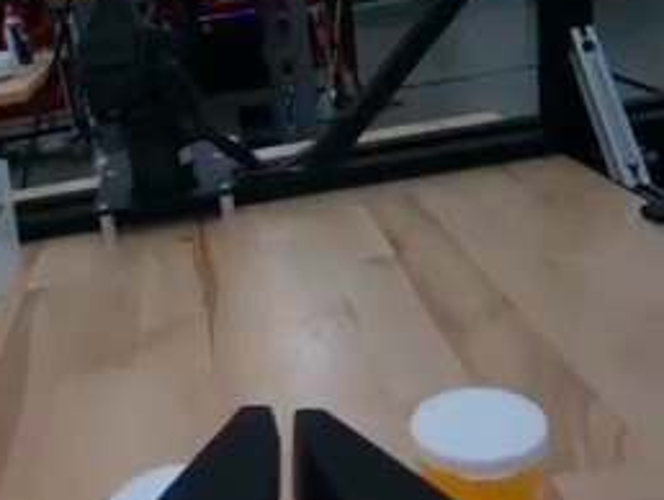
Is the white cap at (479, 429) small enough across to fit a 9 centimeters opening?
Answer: Yes.
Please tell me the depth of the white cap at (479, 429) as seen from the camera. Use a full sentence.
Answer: The white cap at (479, 429) is at a depth of 287 millimeters.
